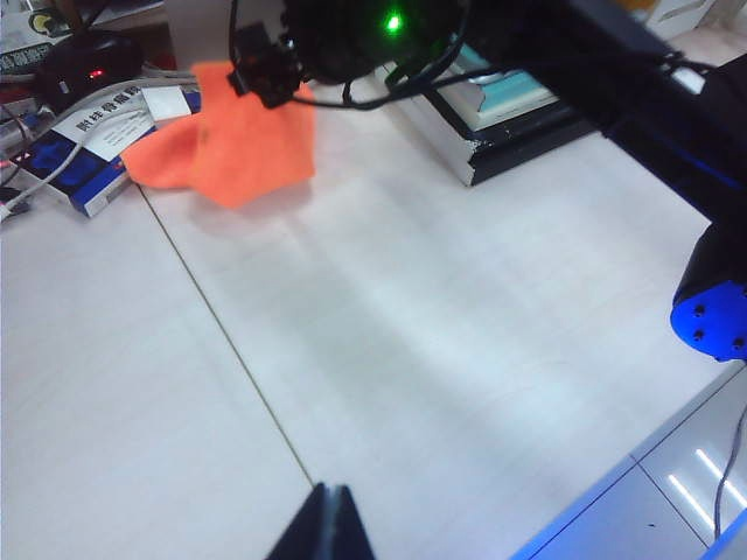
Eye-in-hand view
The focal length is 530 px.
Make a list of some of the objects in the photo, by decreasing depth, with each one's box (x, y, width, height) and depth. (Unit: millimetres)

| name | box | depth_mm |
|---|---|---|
| book | [0, 84, 40, 36] | 550 |
| book | [0, 8, 71, 67] | 546 |
| black computer mouse | [35, 30, 110, 82] | 546 |
| book | [13, 86, 187, 131] | 529 |

